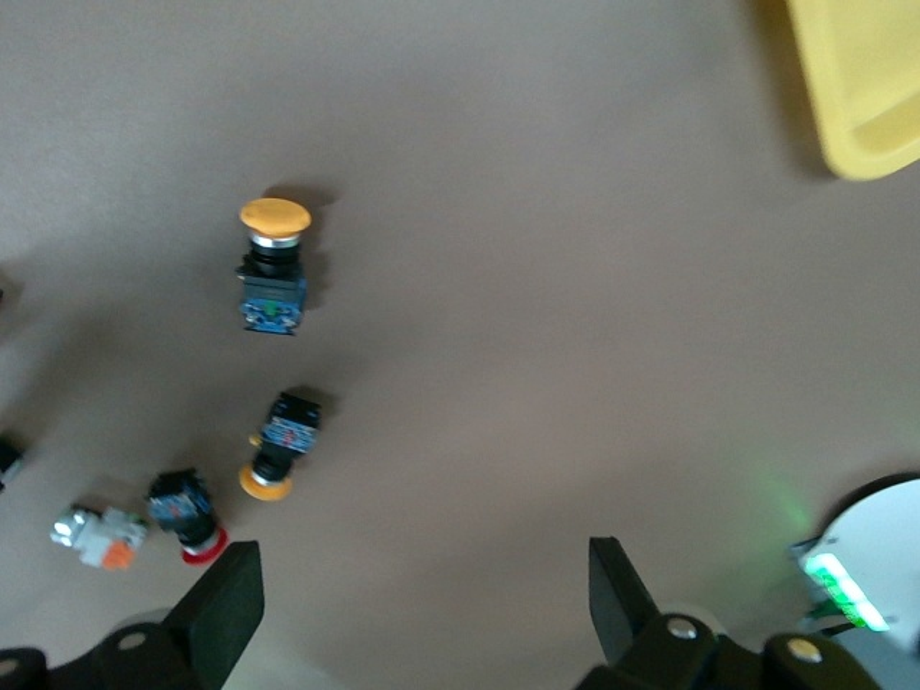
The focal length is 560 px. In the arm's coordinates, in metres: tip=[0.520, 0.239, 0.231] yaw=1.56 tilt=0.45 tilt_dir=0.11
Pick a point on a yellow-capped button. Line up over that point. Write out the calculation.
Yellow-capped button: at (276, 219)
Spot straight below the gripper: (420, 245)
Offset right in the image ~ -0.081 m
Offset up in the image ~ 0.031 m
Image right, in the arm's axes = (cos(yaw), sin(yaw)) = (cos(1.56), sin(1.56)) = (0.011, 1.000)
Image up, in the arm's axes = (-sin(yaw), cos(yaw)) = (-1.000, 0.011)
Move = offset right * image right + offset up * image up = -0.081 * (0.011, 1.000) + 0.031 * (-1.000, 0.011) = (-0.032, -0.081) m
Goal = tip + move = (0.520, 0.239) + (-0.032, -0.081) = (0.488, 0.158) m
Length of the move = sqrt((-0.032)**2 + (-0.081)**2) = 0.087 m
Lined up before moving (within 0.02 m)? 0.087 >= 0.02, so no
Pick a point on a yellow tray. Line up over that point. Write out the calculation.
Yellow tray: at (857, 43)
Spot straight below the gripper: (420, 245)
Offset right in the image ~ 0.257 m
Offset up in the image ~ 0.115 m
Image right, in the arm's axes = (cos(yaw), sin(yaw)) = (cos(1.56), sin(1.56)) = (0.011, 1.000)
Image up, in the arm's axes = (-sin(yaw), cos(yaw)) = (-1.000, 0.011)
Move = offset right * image right + offset up * image up = 0.257 * (0.011, 1.000) + 0.115 * (-1.000, 0.011) = (-0.112, 0.258) m
Goal = tip + move = (0.520, 0.239) + (-0.112, 0.258) = (0.408, 0.497) m
Length of the move = sqrt((-0.112)**2 + 0.258**2) = 0.281 m
Lined up before moving (within 0.02 m)? 0.281 >= 0.02, so no
